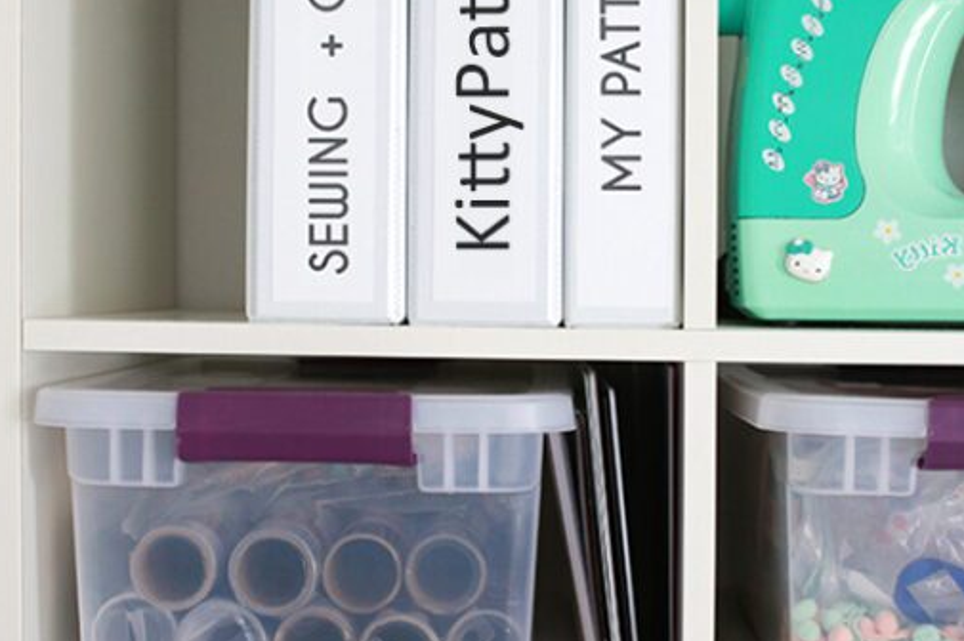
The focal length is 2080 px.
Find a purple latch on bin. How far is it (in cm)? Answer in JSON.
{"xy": [293, 426], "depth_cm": 106.6}
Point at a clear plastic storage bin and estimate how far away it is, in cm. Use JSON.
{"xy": [304, 535], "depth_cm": 108.5}
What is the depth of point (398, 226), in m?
1.06
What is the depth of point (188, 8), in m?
1.38
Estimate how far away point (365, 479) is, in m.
1.09
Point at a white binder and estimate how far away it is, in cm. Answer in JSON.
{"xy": [331, 37], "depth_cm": 105.2}
